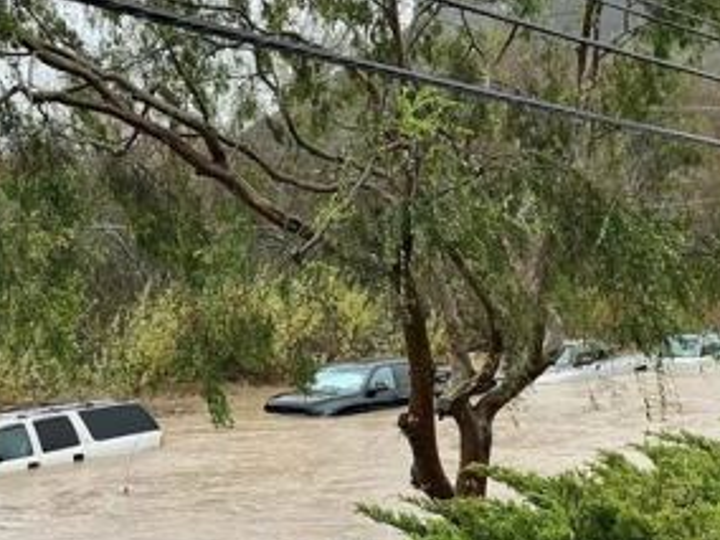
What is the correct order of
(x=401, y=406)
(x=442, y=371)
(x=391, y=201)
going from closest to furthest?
(x=391, y=201), (x=442, y=371), (x=401, y=406)

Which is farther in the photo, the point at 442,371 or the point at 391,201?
the point at 442,371

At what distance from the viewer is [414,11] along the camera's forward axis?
12.7 m

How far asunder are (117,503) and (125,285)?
6245 mm

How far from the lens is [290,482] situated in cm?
1879

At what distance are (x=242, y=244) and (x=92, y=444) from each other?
9295mm

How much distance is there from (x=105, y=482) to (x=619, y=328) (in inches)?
352

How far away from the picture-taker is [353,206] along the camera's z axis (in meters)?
10.7

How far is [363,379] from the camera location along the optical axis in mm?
25201

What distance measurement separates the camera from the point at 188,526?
16.1 metres

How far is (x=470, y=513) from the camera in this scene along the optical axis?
16.2ft

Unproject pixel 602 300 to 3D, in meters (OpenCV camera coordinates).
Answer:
(2.19, 0.28, 12.06)

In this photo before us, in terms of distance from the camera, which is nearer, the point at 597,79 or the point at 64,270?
the point at 64,270

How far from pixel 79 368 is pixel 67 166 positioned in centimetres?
175

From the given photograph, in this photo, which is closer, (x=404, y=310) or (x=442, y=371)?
(x=404, y=310)

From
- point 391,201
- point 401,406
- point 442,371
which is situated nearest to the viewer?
point 391,201

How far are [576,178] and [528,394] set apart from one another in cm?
1590

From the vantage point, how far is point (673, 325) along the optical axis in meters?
12.0

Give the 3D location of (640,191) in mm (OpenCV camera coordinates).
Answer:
(2697, -749, 12954)

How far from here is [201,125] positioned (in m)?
11.3

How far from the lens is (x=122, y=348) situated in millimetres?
23127

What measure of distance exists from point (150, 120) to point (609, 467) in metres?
7.13

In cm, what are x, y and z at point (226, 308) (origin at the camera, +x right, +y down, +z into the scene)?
(-120, 34, 1183)
